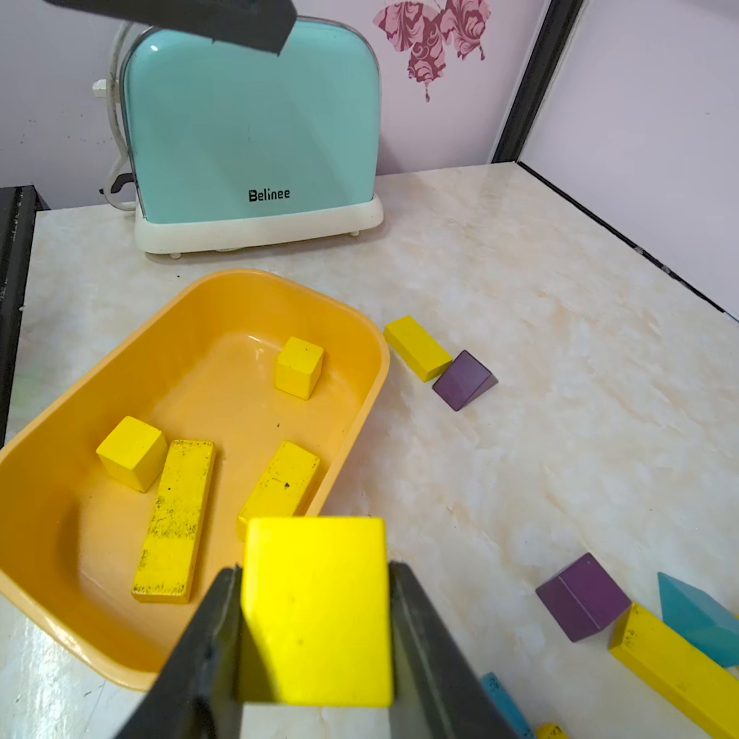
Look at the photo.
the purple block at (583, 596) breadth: 3.8 cm
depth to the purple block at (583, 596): 23.1 cm
